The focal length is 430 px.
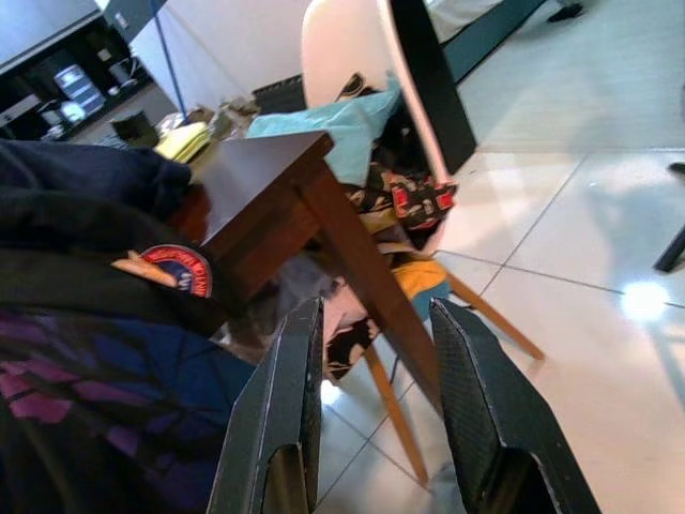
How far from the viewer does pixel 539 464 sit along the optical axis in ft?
0.211

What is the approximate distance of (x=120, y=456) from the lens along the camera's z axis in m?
0.254

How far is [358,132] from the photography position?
0.639 meters

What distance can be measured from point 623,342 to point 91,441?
93.6 cm

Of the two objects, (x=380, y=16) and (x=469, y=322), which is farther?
(x=380, y=16)

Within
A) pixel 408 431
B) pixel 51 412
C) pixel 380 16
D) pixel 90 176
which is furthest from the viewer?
pixel 408 431

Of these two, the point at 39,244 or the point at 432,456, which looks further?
the point at 432,456

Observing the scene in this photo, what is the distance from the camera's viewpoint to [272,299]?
0.615 m

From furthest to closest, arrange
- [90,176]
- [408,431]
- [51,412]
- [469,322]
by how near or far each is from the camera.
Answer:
[408,431] → [90,176] → [51,412] → [469,322]

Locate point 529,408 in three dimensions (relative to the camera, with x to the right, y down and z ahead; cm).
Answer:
(3.2, 2.7, 7.4)

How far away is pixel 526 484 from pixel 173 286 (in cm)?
29.3

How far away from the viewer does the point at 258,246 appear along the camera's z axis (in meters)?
0.392

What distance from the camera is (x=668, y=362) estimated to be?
2.609ft

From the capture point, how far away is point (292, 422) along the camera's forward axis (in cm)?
7.1

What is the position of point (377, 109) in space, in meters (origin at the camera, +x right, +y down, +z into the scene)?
(0.052, -0.210, 0.646)

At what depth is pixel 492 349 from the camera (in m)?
0.084

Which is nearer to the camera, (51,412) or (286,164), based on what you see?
(51,412)

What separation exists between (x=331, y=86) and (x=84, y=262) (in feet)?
2.078

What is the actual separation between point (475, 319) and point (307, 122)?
69.2 centimetres

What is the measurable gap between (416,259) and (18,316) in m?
0.492

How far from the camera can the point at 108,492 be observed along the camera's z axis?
0.808 feet

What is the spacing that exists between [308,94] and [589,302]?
0.763 m

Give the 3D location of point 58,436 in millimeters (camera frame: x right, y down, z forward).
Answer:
(-159, 104, 242)
